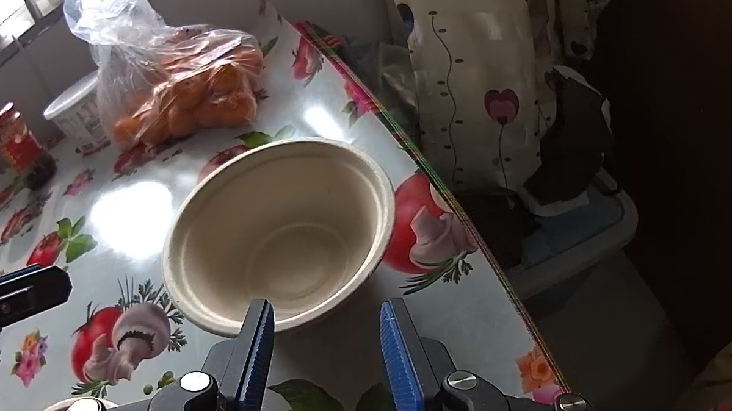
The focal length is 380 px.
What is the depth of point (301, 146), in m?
0.232
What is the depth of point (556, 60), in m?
0.636
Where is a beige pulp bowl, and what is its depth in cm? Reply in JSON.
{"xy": [292, 225], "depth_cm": 24.8}
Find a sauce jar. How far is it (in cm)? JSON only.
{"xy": [7, 129], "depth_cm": 39.3}
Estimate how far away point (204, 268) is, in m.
0.213
